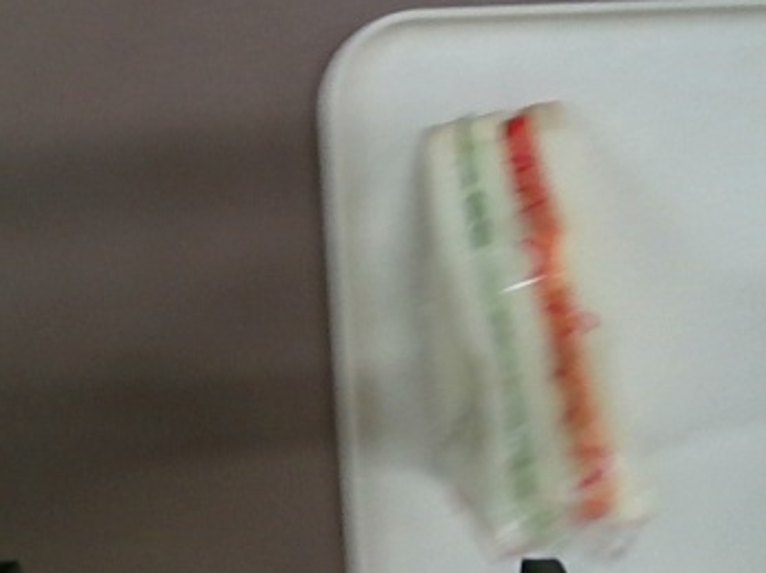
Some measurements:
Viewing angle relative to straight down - 16°
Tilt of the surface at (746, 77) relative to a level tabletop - 1°
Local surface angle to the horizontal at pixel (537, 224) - 48°
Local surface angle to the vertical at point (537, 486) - 53°
